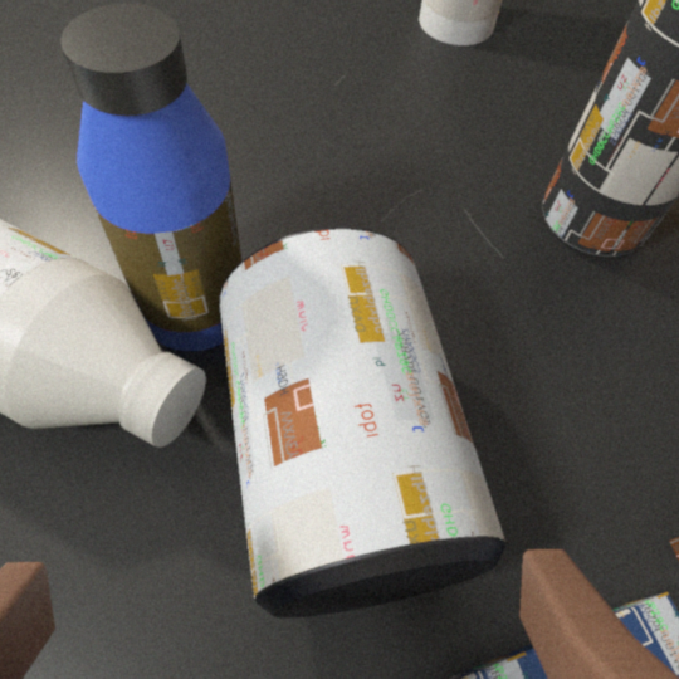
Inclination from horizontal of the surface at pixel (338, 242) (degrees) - 8 deg
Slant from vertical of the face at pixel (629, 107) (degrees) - 0 deg
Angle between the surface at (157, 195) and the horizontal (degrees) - 68 deg
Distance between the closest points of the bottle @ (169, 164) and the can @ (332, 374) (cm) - 0.6cm
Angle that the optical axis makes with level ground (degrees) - 59 deg
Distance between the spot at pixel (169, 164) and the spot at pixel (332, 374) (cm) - 7.7cm
